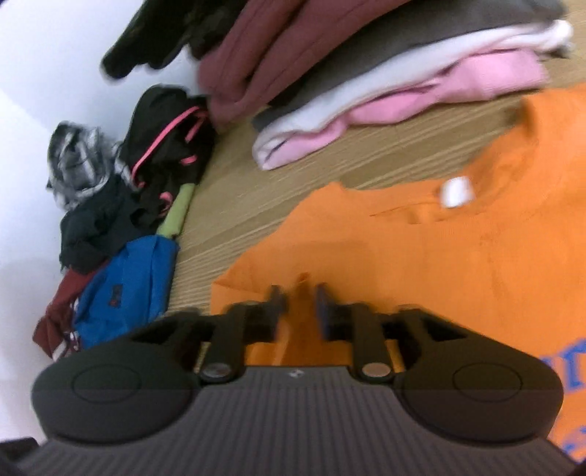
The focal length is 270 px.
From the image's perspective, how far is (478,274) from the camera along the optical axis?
106 millimetres

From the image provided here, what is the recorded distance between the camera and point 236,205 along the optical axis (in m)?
0.315

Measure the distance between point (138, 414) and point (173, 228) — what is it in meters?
0.409

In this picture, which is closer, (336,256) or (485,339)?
(485,339)

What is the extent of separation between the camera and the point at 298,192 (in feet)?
0.787

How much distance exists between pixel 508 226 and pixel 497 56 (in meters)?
0.133

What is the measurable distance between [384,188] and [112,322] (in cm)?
43.1

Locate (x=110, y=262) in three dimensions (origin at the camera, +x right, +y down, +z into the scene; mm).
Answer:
(-352, 56, 419)

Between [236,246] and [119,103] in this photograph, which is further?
[119,103]

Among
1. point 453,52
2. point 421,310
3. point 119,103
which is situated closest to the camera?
point 421,310

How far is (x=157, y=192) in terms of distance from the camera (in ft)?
1.485

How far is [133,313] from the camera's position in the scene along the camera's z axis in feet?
1.097

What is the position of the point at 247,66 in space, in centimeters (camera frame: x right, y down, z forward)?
(-3.5, -11.5, 16.1)

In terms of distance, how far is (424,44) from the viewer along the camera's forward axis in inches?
5.76

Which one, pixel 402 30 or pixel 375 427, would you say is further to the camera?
pixel 402 30

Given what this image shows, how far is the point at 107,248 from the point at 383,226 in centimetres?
48.1

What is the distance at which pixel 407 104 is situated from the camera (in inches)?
6.95

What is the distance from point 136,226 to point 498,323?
508 millimetres

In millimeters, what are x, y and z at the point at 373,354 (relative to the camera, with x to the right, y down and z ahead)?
(19, 31, 63)

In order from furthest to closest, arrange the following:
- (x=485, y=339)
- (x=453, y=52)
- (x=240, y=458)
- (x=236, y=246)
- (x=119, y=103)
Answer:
(x=119, y=103), (x=236, y=246), (x=453, y=52), (x=485, y=339), (x=240, y=458)

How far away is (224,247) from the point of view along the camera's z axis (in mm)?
288

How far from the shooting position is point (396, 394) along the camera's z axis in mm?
48

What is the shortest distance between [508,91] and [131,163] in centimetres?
59.9
